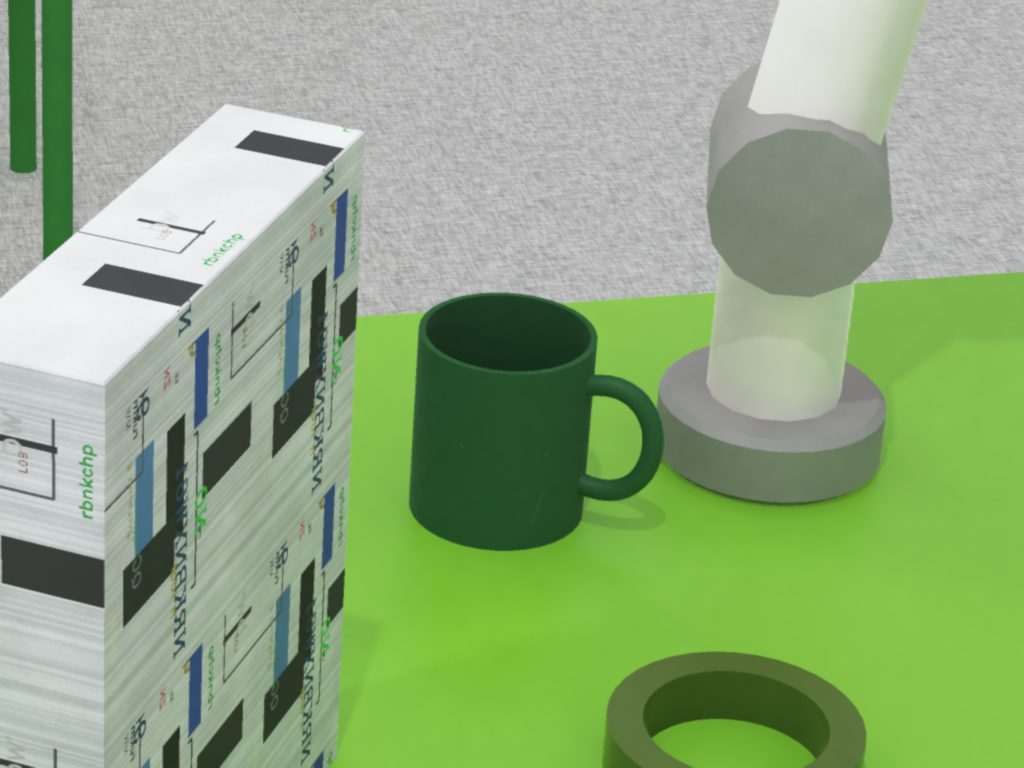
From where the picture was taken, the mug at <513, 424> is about 4.5 feet away.
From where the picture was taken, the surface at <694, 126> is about 11.5 feet away.
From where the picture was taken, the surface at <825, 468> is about 4.8 feet away.
